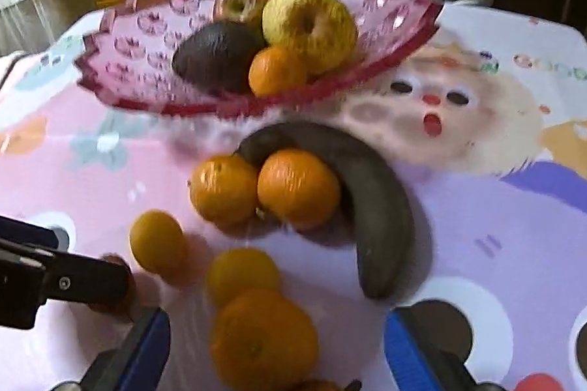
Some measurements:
Jaw opening for the large orange seen at (299, 187)?
1: 89 mm 2: 44 mm 3: 31 mm 4: 63 mm
2
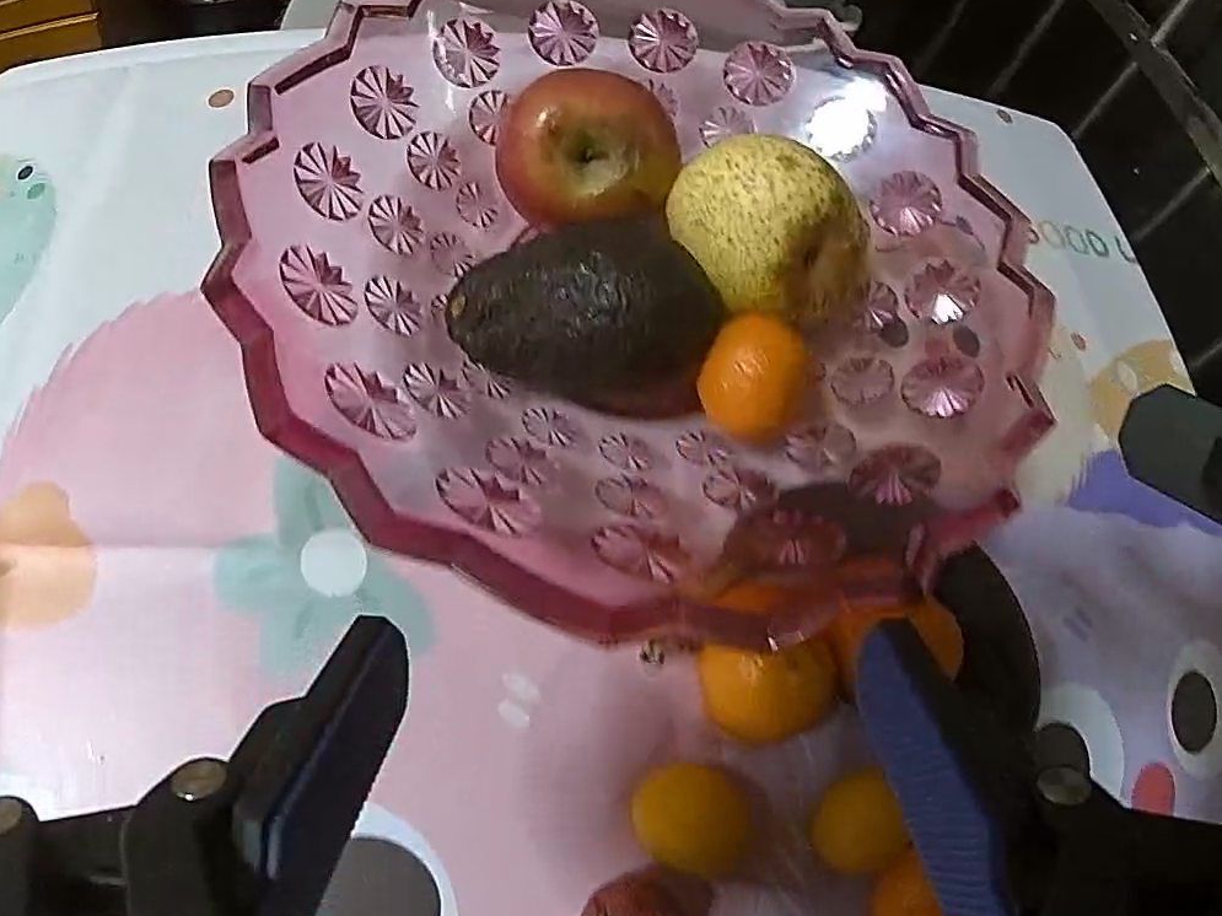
Jaw opening for the dark avocado?
1: 38 mm 2: 147 mm 3: 75 mm 4: 288 mm
3
